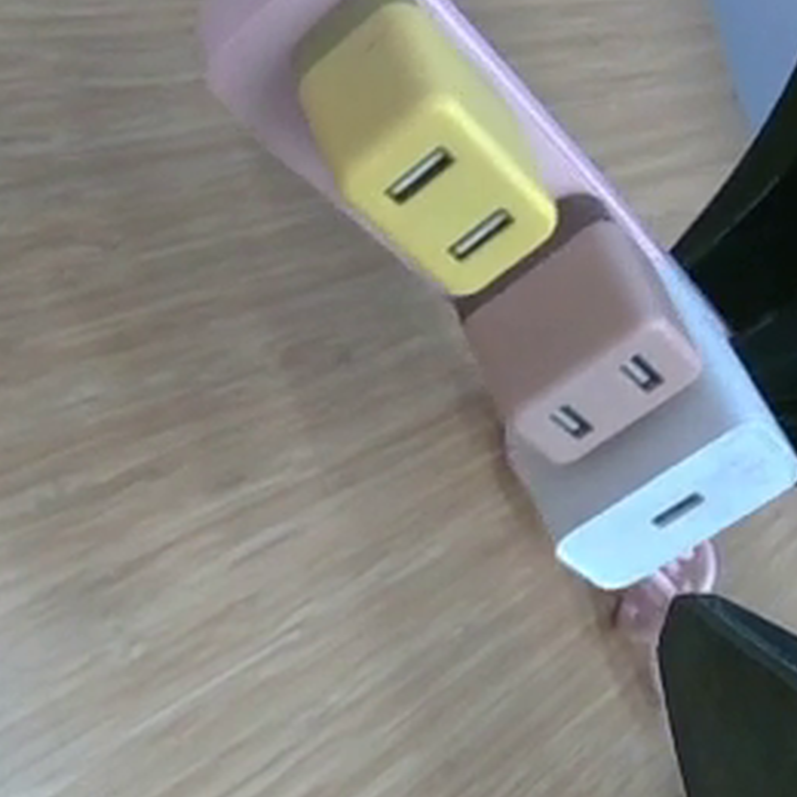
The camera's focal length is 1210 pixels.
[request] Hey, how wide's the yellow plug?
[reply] 0.03 meters.
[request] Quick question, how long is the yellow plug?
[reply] 0.06 meters.
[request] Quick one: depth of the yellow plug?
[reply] 0.20 meters.
